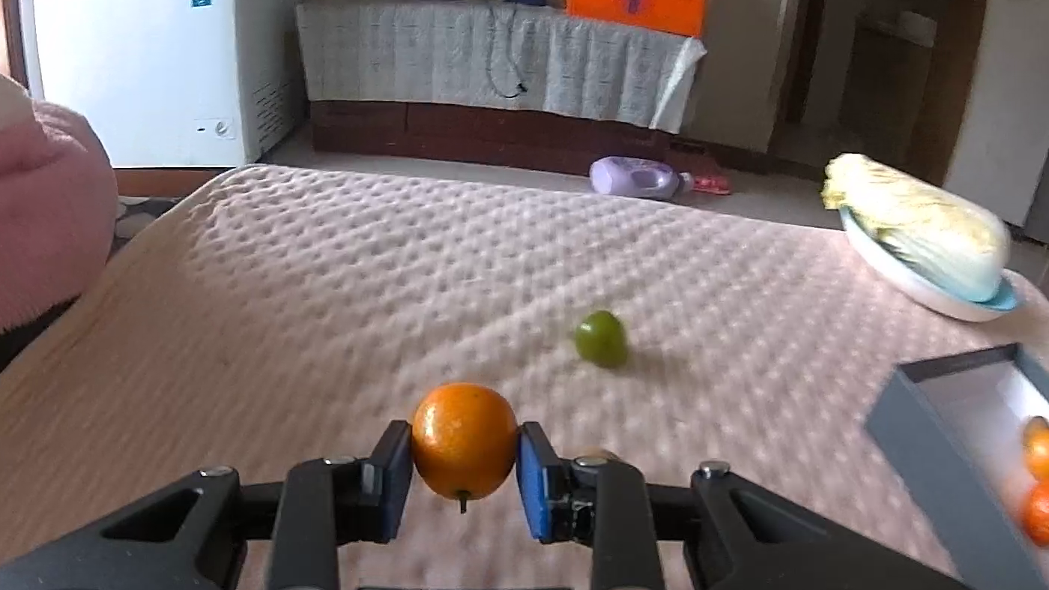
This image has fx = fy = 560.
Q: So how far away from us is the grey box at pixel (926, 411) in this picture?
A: roughly 19.7 centimeters
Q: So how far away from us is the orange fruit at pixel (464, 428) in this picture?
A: roughly 13.8 centimeters
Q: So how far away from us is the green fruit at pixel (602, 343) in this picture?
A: roughly 27.5 centimeters
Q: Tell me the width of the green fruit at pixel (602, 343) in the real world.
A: roughly 2.6 centimeters
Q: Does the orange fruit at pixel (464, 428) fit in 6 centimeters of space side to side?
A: yes
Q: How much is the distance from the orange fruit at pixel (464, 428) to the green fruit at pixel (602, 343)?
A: roughly 15.3 centimeters
